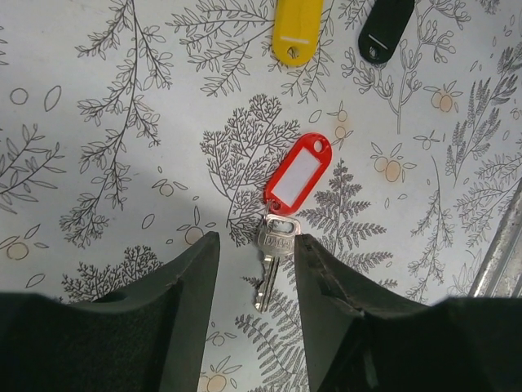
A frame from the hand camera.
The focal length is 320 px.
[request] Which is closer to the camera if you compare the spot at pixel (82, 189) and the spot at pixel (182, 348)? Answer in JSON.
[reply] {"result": "spot at pixel (182, 348)"}
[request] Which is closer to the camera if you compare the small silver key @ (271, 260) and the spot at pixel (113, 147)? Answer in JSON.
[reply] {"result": "spot at pixel (113, 147)"}
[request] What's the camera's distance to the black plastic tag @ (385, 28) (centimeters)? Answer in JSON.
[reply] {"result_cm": 17.3}
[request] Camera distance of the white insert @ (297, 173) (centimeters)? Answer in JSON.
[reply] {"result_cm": 16.8}
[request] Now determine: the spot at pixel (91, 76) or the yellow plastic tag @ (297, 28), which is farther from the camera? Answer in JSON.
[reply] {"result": "yellow plastic tag @ (297, 28)"}
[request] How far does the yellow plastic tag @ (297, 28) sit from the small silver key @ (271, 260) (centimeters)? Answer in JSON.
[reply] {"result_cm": 11.7}
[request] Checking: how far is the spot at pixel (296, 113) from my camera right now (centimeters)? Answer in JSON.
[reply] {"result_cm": 16.5}
